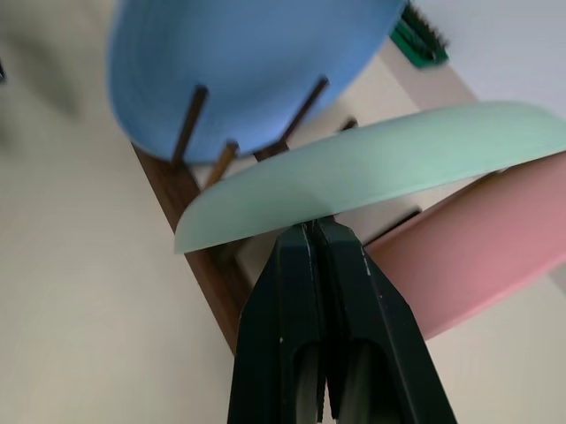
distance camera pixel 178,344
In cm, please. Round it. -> 21 centimetres.
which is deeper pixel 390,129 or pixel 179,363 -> Pixel 179,363.
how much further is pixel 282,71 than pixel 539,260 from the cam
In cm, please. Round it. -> 17 centimetres.
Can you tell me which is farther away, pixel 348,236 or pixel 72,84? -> Pixel 72,84.
